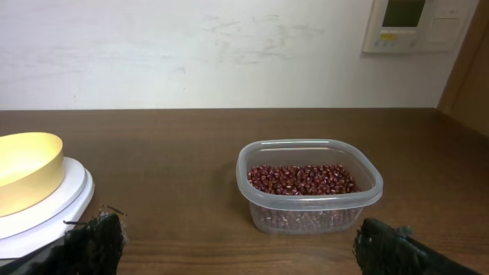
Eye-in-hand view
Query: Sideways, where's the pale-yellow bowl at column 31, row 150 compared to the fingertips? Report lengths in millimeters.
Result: Left: 283 millimeters.
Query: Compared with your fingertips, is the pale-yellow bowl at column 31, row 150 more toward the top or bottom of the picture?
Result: Top.
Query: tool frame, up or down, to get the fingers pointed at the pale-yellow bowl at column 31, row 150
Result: Down.
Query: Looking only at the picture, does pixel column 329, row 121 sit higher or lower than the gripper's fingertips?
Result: Higher.
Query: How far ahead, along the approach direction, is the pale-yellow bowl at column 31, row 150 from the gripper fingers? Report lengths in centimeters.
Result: 21.7 centimeters.
